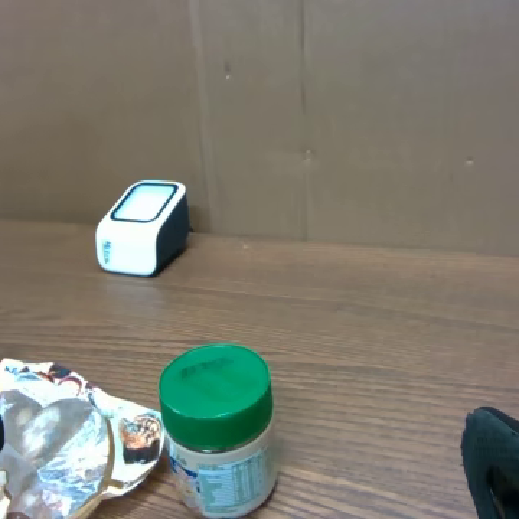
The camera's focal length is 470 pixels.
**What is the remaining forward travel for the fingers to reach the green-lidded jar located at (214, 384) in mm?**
approximately 142 mm

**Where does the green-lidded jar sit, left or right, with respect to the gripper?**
left

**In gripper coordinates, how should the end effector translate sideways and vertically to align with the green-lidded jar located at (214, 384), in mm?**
left 16 mm / down 107 mm

